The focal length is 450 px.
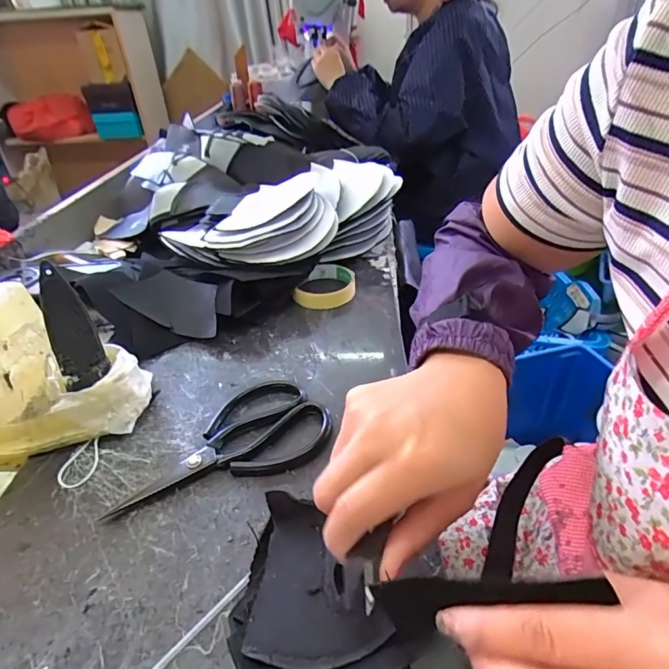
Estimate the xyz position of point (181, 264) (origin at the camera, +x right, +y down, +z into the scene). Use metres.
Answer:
(-0.206, -0.094, 0.605)

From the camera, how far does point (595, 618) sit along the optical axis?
159 millimetres

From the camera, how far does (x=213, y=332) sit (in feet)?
1.686

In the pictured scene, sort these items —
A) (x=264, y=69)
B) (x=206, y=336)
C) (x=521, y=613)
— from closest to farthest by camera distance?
1. (x=521, y=613)
2. (x=206, y=336)
3. (x=264, y=69)

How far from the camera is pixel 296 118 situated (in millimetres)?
1109

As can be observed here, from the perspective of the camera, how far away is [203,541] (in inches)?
12.76

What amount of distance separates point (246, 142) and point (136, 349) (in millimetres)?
390

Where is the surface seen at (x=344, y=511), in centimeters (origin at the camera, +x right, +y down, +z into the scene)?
(0.5, 8.2, 20.9)

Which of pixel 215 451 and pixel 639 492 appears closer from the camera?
pixel 639 492

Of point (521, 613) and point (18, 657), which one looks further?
point (18, 657)

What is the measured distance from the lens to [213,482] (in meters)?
0.364

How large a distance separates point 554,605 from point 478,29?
46.18 inches

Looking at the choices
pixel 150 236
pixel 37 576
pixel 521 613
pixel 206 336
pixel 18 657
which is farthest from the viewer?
pixel 150 236

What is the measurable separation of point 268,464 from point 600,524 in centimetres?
23.5

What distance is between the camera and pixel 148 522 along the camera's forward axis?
1.108ft

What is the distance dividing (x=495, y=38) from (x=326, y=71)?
16.70 inches

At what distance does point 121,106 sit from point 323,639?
2606 millimetres

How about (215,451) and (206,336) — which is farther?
(206,336)

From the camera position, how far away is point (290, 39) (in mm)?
2003

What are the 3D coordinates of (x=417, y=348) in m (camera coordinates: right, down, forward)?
(0.052, 0.009, 0.281)

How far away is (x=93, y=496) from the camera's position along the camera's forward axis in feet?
1.175

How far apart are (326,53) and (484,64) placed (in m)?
0.403

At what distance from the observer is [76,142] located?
2.306m
